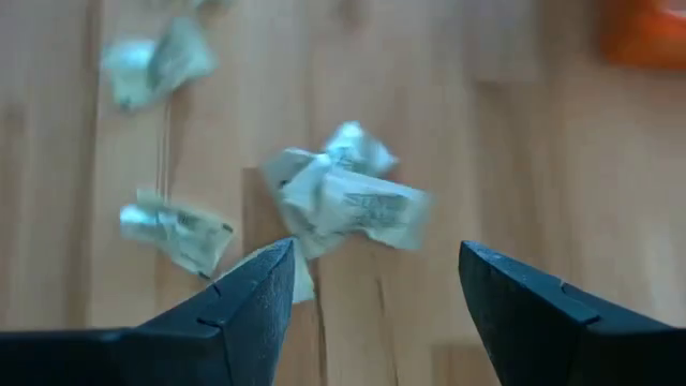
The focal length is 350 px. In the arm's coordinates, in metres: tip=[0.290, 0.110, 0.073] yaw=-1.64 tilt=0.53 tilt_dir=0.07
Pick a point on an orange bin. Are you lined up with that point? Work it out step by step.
Orange bin: at (644, 23)
Going straight down, the gripper lands at: (381, 253)
Offset right in the image ~ 0.132 m
Offset up in the image ~ 0.113 m
Image right, in the arm's axes = (cos(yaw), sin(yaw)) = (cos(-1.64), sin(-1.64)) = (-0.069, -0.998)
Image up, in the arm's axes = (-sin(yaw), cos(yaw)) = (0.998, -0.069)
Move = offset right * image right + offset up * image up = 0.132 * (-0.069, -0.998) + 0.113 * (0.998, -0.069) = (0.104, -0.140) m
Target = tip + move = (0.290, 0.110) + (0.104, -0.140) = (0.394, -0.030) m
Length of the move = sqrt(0.104**2 + (-0.140)**2) = 0.174 m
Lined up (within 0.02 m)? 0.174 >= 0.02, so no
